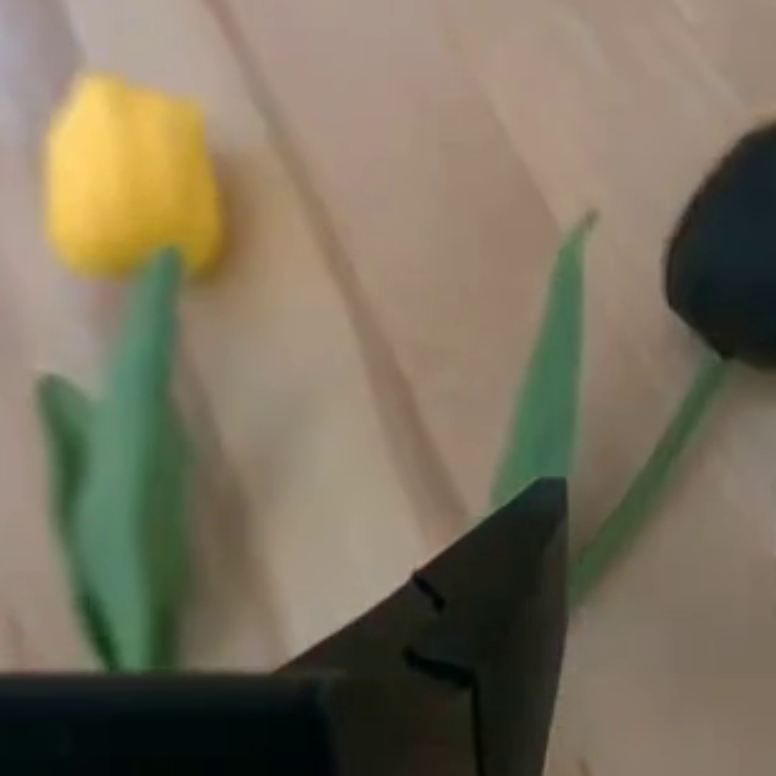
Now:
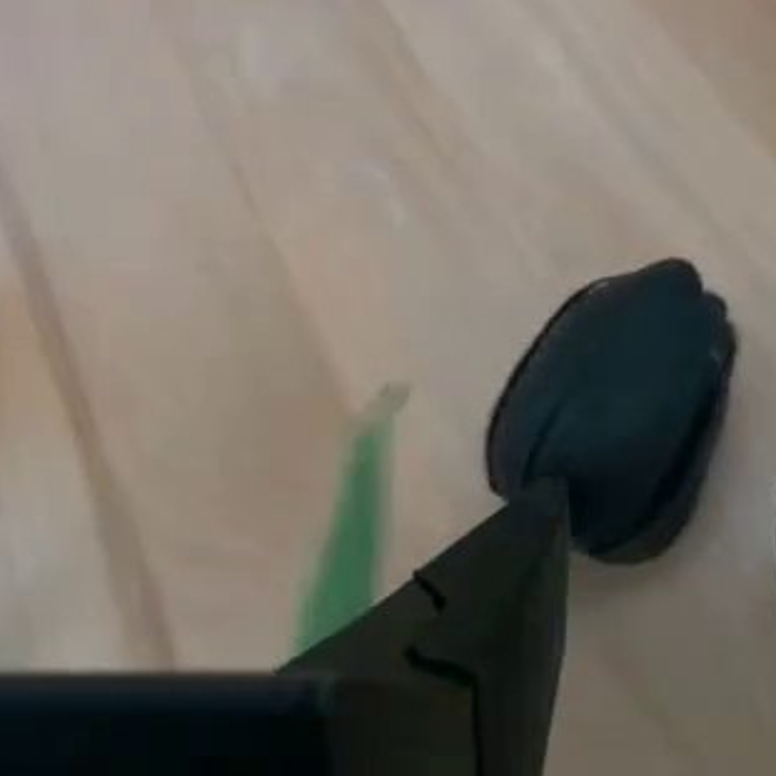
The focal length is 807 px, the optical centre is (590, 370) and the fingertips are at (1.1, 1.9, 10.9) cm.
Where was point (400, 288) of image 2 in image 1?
[596, 122]
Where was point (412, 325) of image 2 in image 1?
[607, 154]
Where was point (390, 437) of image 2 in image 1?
[581, 257]
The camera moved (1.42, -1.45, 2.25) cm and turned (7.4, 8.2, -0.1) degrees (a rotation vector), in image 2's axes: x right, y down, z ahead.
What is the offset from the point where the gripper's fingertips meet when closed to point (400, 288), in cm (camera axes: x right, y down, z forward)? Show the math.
In image 1: (596, 122)
Lens distortion: small
With the camera's turn undone = (596, 122) rotated by (-7.4, -8.2, 0.1) degrees = (482, 231)
Disparity in x = 482 − 400 = 82 px
Pixels from centre = 482 − 590 = -108 px
Depth = (focal length × move right − pixels from centre × move ahead) / disparity = (807 × 1.42 − (-108) × 2.25) / 82 = (1145.94 − (-243)) / 82 = 1388.94 / 82 = 16.9 cm
Right of the camera = (x − centre x) × depth / focal length = (400 − 590) × 16.9 / 807 = -4.0 cm
Down from the camera = (y − centre y) × depth / focal length = (288 − 370) × 16.9 / 807 = -1.7 cm
Offset = (right, down, depth) − fingertips = (-4.0, -1.7, 16.9) − (1.1, 1.9, 10.9) = (-5.1, -3.6, 6.0) cm
Would closing now pinch that exact spot? no
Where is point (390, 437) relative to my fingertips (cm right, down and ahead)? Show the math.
In image 1: (581, 257)
Lens distortion: small
With the camera's turn undone = (581, 257) rotated by (-7.4, -8.2, 0.1) degrees = (465, 361)
Disparity in y = 361 − 437 = -76 px
Pixels from centre = 361 − 370 = -9 px
Depth = (focal length × move down − pixels from centre × move ahead) / disparity = (807 × (-1.45) − (-9) × 2.25) / (-76) = (-1170.15 − (-20.25)) / (-76) = -1149.9 / (-76) = 15.1 cm
Right of the camera = (x − centre x) × depth / focal length = (390 − 590) × 15.1 / 807 = -3.7 cm
Down from the camera = (y − centre y) × depth / focal length = (437 − 370) × 15.1 / 807 = 1.3 cm
Offset = (right, down, depth) − fingertips = (-3.7, 1.3, 15.1) − (1.1, 1.9, 10.9) = (-4.8, -0.6, 4.2) cm
Would closing now pinch that exact spot? no
